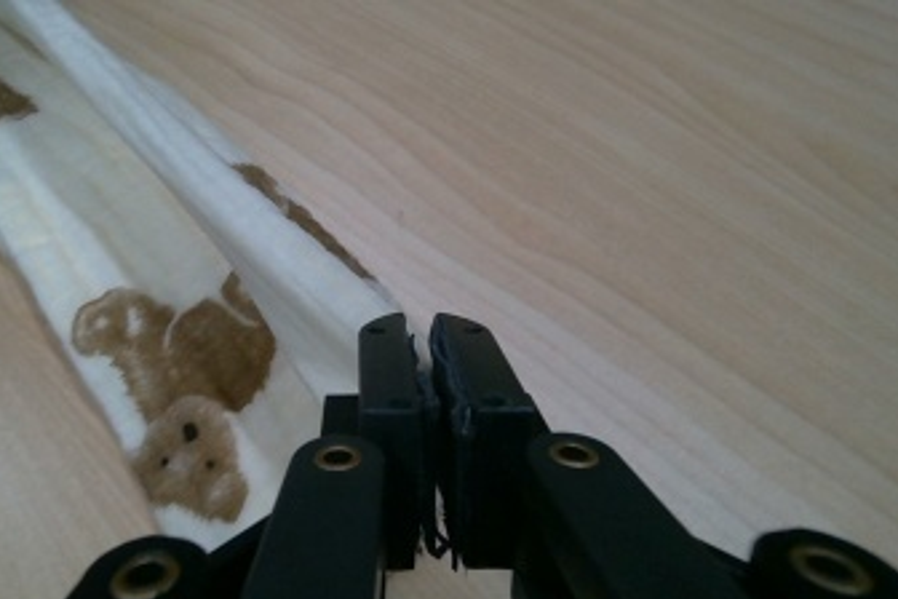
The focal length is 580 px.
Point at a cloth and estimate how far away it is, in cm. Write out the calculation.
Location: (207, 300)
Edges: (36, 297), (248, 157)
Apparent size = √((248 − 36)² + (297 − 157)²) = 254 px
Physical size ≈ 8.7 cm
Distance from the camera = focal length × physical size ÷ apparent size = 580 × 8.7 ÷ 254 = 19.9 cm
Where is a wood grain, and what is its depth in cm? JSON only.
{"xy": [624, 177], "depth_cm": 20.9}
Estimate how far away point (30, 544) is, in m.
0.146
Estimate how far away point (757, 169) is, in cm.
20.9
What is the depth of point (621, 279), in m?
0.185
